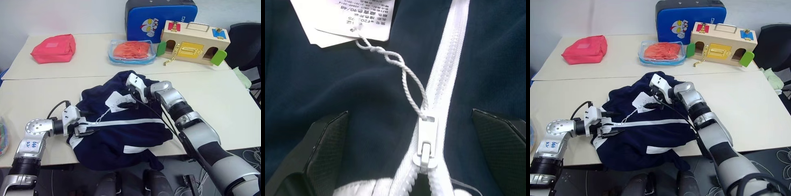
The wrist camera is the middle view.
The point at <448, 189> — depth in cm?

approx. 7.5 centimeters

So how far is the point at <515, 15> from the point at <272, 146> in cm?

approx. 16.1 centimeters

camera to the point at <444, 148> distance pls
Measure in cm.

approx. 9.2 centimeters

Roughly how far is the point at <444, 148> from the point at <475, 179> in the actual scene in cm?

approx. 2.0 centimeters

